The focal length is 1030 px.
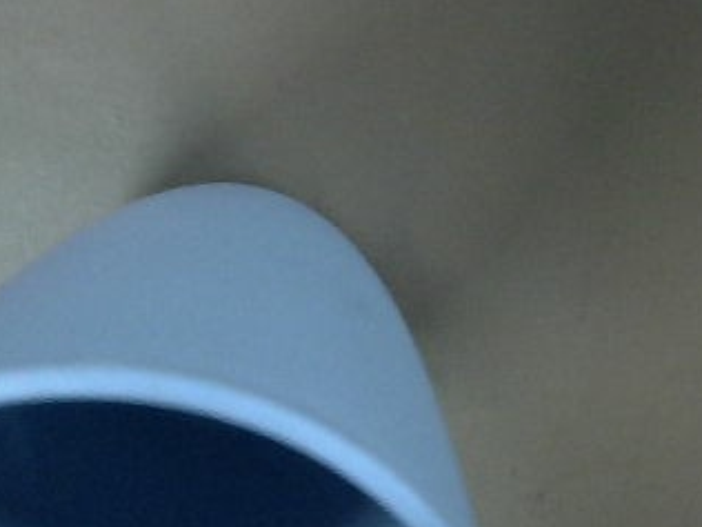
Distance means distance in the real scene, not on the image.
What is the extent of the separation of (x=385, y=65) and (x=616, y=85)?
0.136ft

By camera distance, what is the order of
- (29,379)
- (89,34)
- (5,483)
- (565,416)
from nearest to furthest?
1. (29,379)
2. (5,483)
3. (89,34)
4. (565,416)

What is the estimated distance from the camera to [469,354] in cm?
20.2

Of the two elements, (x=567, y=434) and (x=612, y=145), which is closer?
(x=612, y=145)

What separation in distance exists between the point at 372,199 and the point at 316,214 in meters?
0.012

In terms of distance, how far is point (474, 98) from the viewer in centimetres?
18.5

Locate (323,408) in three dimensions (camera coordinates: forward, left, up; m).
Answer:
(0.093, 0.002, -0.013)

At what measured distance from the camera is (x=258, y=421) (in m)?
0.088

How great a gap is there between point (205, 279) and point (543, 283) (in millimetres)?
95

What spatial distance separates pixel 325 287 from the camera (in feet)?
0.445

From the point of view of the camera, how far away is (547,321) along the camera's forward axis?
0.653 ft

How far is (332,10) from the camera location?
0.590ft

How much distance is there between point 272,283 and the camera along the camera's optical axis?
0.404 ft

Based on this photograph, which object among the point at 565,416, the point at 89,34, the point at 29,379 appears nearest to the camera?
the point at 29,379

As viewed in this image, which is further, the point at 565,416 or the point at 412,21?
the point at 565,416

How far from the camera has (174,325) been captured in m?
0.102

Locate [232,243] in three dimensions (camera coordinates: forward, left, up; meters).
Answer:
(0.137, 0.016, 0.003)

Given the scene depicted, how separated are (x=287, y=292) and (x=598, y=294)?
0.092 meters

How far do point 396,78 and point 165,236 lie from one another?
62mm

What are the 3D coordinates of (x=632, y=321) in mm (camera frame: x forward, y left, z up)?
(199, -55, -11)

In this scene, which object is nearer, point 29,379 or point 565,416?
point 29,379

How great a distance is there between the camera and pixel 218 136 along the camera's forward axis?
0.187 m

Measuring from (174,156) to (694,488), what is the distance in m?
0.124
